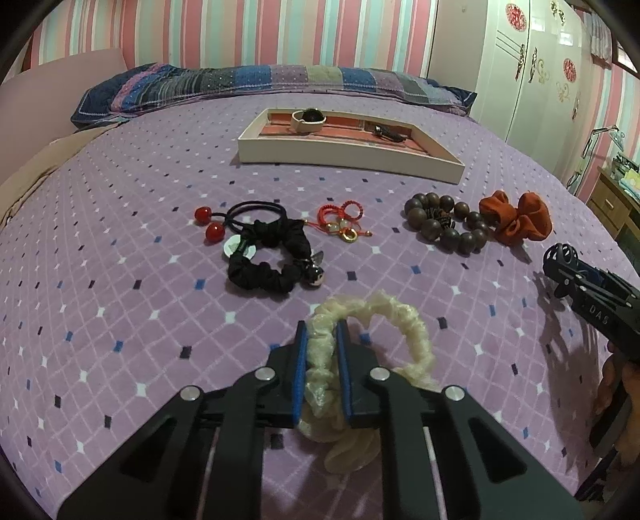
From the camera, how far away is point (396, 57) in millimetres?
1262

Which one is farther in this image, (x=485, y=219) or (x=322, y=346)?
(x=485, y=219)

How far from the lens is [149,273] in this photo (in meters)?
0.15

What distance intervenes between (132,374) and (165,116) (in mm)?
896

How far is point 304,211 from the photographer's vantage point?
22.5 cm

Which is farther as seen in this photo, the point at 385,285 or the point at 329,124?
the point at 329,124

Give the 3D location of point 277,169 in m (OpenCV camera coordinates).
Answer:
(-0.054, -0.118, 0.293)

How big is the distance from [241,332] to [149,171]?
32.1 cm

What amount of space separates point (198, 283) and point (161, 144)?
0.43 m

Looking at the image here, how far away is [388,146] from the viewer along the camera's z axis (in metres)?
0.41

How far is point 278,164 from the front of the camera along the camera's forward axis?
30.6 centimetres

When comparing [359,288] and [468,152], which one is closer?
[359,288]

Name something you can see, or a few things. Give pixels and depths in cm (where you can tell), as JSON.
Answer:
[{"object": "wooden bead bracelet", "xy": [440, 228]}, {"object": "folded quilt", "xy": [260, 86], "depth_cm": 84.8}, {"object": "black scrunchie", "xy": [272, 260]}, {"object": "orange scrunchie", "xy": [516, 220], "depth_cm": 20.7}, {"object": "wardrobe", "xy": [540, 80]}, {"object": "dark bead", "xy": [308, 118]}]

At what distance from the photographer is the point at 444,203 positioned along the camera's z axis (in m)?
0.25

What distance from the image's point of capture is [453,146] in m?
0.50

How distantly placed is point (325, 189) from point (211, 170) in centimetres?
15.8

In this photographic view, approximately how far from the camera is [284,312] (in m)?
0.15

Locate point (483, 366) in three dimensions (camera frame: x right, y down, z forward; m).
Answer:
(0.105, 0.067, 0.124)
